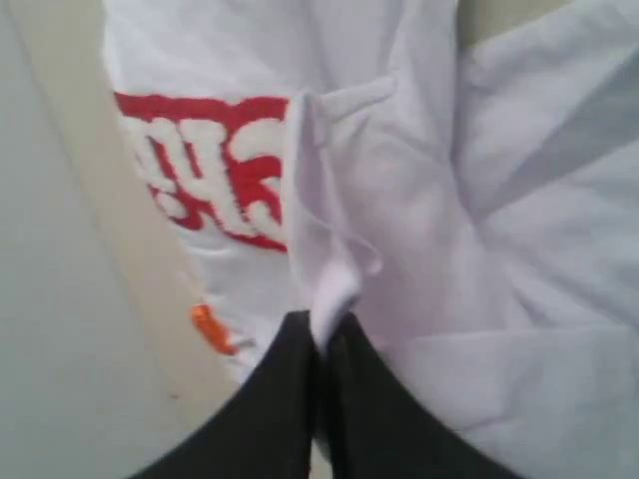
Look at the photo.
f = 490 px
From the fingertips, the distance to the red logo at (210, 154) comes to 15.6 cm.
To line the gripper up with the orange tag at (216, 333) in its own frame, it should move 8.2 cm left and 15.0 cm down.
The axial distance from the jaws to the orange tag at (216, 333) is 23.0 cm.
